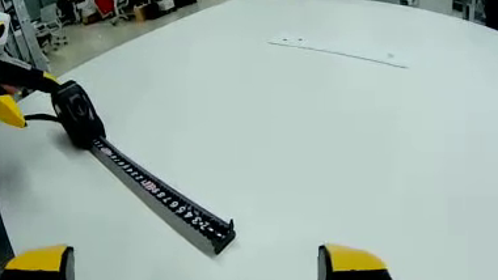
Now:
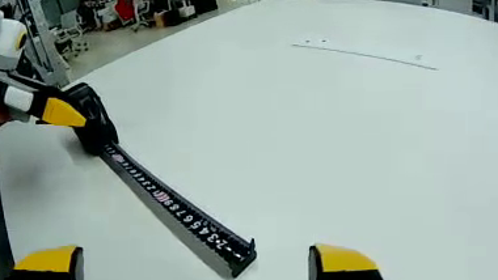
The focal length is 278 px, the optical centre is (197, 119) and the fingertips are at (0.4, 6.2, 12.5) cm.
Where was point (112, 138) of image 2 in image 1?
[100, 132]
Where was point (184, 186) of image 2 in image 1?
[170, 177]
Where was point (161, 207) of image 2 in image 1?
[150, 195]
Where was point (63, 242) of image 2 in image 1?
[54, 241]
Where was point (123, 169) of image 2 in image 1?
[112, 161]
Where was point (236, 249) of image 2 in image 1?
[218, 229]
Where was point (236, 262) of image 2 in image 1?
[217, 240]
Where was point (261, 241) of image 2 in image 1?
[241, 223]
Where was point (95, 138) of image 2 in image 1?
[84, 133]
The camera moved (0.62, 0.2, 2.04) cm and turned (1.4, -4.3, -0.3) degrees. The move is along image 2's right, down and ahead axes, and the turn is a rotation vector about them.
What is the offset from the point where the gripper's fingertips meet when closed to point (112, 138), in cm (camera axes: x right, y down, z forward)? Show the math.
Match in image 1: (100, 132)
Lens distortion: too large to triangulate
Depth by eye ≈ 34.6 cm
Right of the camera ≈ -11.1 cm
Down from the camera ≈ 2.4 cm
Offset = (right, down, depth) - fingertips = (-11.1, 2.4, 34.6) - (0.4, 6.2, 12.5) = (-11.5, -3.8, 22.1) cm
If I closed now, would that point be between the fingertips? no
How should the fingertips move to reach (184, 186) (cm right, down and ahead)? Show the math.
Match in image 1: (170, 177)
Lens distortion: small
Corrected for the turn = (170, 177) rotated by (-1.4, 4.3, 0.3) degrees = (191, 184)
Disparity in x = 191 - 184 = 7 px, too small to triangulate
Depth by eye ≈ 26.4 cm
Right of the camera ≈ -1.3 cm
Down from the camera ≈ 6.5 cm
Offset = (right, down, depth) - fingertips = (-1.3, 6.5, 26.4) - (0.4, 6.2, 12.5) = (-1.7, 0.3, 13.9) cm
If I closed now, would that point be between the fingertips? no
